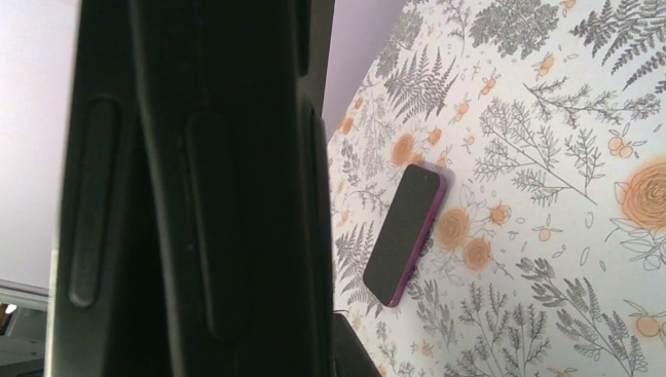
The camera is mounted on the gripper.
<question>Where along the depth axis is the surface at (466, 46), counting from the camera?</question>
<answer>about 48.9 centimetres</answer>
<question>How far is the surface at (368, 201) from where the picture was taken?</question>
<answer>about 56.7 centimetres</answer>
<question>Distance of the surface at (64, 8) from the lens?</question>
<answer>about 59.5 centimetres</answer>
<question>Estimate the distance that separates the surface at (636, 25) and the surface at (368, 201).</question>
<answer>about 32.6 centimetres</answer>
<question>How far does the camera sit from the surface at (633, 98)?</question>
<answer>about 30.8 centimetres</answer>
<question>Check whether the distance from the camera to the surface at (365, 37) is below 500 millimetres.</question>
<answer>no</answer>
